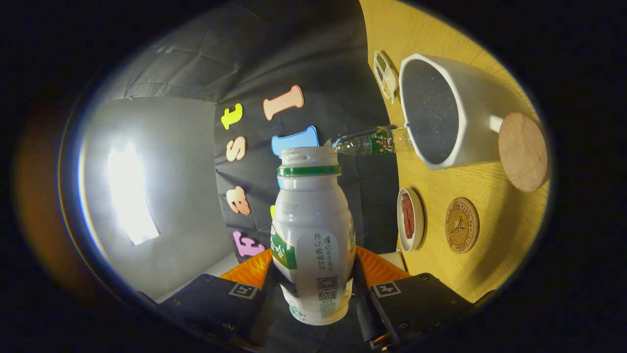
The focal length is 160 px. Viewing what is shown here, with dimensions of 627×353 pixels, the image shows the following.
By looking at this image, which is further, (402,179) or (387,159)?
(387,159)

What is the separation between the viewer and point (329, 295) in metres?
0.091

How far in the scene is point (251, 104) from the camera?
960 millimetres

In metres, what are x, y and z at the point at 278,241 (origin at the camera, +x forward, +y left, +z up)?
(0.091, 0.025, -0.042)

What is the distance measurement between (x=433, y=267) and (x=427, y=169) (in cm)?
23.9

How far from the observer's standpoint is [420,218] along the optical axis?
291 millimetres

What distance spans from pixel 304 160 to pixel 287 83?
1044 mm

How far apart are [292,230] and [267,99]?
3.631ft

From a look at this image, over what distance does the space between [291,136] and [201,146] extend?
1089 millimetres

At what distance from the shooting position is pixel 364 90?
26.77 inches

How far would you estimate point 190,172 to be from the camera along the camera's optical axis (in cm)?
119.4

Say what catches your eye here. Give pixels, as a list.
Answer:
- desk [485, 196]

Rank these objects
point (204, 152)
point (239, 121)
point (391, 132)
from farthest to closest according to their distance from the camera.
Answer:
1. point (204, 152)
2. point (239, 121)
3. point (391, 132)

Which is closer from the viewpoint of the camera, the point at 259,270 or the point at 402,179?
the point at 259,270

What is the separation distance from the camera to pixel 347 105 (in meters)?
0.728

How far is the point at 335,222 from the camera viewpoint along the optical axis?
0.289 feet

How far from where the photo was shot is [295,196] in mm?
90

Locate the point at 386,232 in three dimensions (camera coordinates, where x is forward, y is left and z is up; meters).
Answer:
(0.711, -0.334, -0.278)
